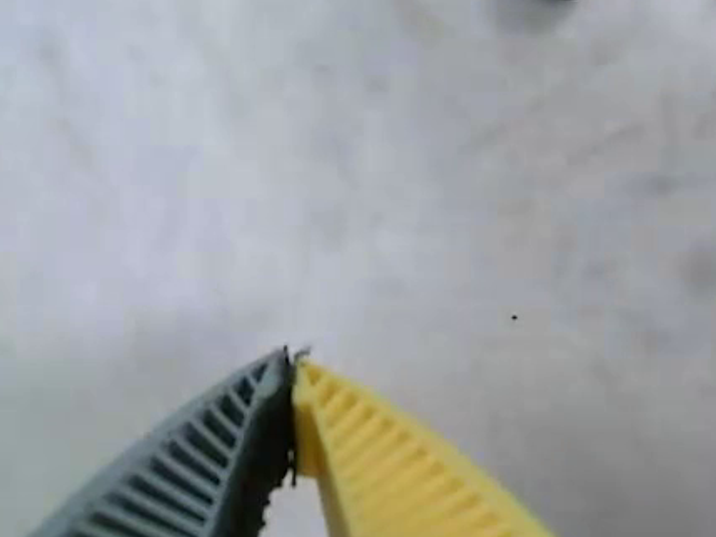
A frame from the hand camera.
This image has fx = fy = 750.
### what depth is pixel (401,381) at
~152 millimeters

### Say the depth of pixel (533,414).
~151 millimeters

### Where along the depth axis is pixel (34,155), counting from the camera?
~164 millimeters

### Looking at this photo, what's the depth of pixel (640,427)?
~151 millimeters

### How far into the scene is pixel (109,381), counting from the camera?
~152 millimeters

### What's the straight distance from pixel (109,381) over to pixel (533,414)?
~85 millimeters

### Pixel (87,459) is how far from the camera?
~149 millimeters

